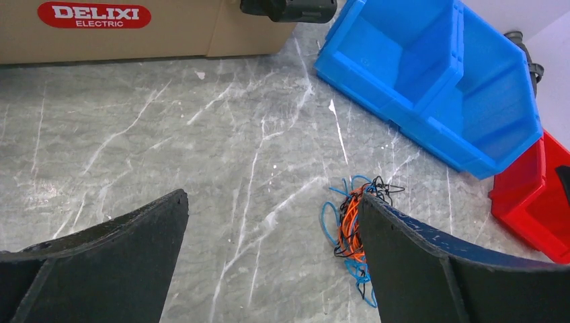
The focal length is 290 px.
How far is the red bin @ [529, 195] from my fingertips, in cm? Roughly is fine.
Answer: About 43 centimetres.
